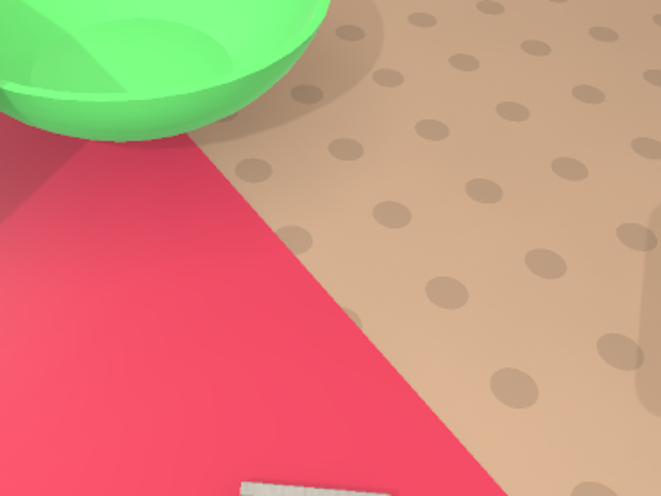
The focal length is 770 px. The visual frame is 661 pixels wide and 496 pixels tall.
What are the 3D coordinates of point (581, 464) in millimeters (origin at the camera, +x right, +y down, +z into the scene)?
(51, 45, 164)

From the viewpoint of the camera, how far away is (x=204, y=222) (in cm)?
20.1

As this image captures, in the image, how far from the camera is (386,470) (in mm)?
157

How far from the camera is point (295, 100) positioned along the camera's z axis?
24.2cm

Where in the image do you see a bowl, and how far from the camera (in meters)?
(122,11), 0.259 meters

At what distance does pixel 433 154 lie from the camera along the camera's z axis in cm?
22.9

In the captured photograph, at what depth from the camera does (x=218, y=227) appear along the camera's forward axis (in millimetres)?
200

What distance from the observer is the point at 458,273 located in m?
0.197

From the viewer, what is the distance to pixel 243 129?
0.753 feet

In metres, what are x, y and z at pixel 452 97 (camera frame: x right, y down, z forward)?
(0.039, -0.049, 0.250)

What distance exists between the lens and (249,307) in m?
0.182
